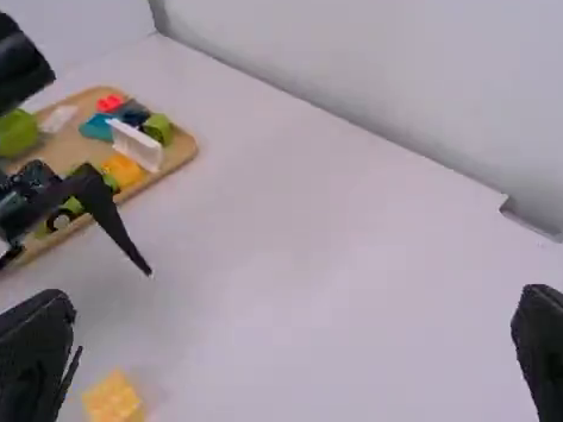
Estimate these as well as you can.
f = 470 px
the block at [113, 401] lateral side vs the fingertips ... Left.
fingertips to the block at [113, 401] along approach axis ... 152 millimeters.
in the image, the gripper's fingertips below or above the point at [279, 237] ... Below.
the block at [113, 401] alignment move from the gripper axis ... Left by 133 millimeters, down by 247 millimeters.
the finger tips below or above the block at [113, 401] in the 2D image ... Above.
